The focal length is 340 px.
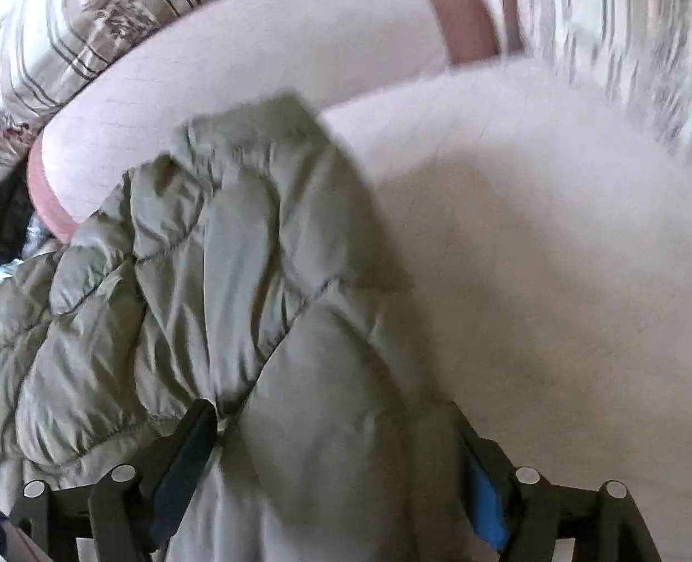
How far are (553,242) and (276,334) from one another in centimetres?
20.5

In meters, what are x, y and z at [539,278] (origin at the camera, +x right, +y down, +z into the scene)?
(0.130, -0.004, 0.203)

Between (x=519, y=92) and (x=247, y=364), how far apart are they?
1.461 feet

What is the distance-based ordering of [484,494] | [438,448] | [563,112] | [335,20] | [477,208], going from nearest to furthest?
[484,494], [438,448], [477,208], [563,112], [335,20]

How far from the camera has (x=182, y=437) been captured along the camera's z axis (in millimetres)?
83

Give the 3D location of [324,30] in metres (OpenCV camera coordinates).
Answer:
(-0.021, -0.327, 0.355)

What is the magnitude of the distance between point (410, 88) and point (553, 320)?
368 mm

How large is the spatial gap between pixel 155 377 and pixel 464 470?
0.16 m

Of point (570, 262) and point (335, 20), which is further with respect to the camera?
point (335, 20)

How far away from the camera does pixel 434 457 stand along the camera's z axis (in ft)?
0.30

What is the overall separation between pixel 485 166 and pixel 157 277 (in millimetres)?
277

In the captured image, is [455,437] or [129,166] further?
[129,166]

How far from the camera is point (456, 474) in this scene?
0.286ft

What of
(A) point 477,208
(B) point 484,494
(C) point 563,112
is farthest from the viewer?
(C) point 563,112

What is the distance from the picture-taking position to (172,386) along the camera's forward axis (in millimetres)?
156

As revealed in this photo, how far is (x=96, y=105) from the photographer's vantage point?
0.37m

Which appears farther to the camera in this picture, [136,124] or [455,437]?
[136,124]

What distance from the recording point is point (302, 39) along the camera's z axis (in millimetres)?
358

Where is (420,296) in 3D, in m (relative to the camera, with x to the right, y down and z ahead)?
(0.049, 0.010, 0.220)

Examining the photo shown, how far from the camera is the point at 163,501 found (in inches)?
2.39

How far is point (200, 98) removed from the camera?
380mm

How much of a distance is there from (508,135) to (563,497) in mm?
334

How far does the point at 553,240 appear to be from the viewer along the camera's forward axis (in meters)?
0.22
